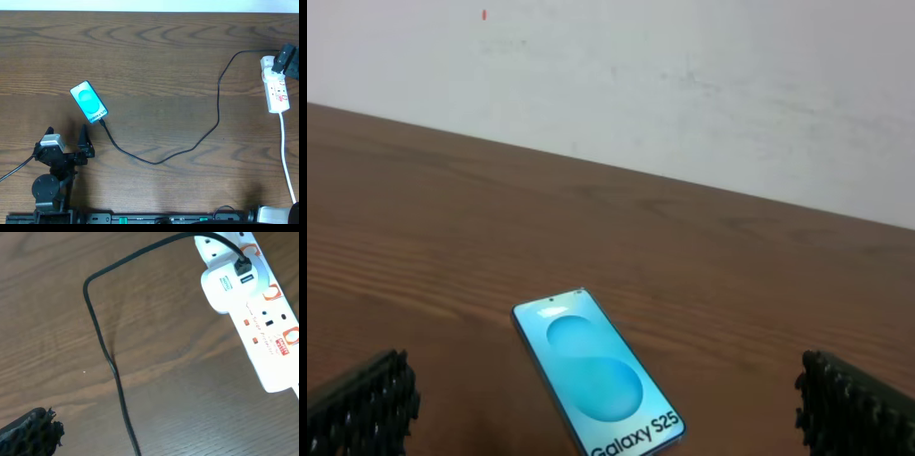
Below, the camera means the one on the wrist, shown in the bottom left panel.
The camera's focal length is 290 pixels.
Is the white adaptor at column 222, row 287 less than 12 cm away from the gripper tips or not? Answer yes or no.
No.
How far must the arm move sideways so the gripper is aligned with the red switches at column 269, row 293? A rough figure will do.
Right 4 in.
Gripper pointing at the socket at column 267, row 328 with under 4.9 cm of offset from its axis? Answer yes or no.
No.
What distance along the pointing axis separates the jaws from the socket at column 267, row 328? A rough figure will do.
8 in.
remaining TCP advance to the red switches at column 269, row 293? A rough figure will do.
9 in.
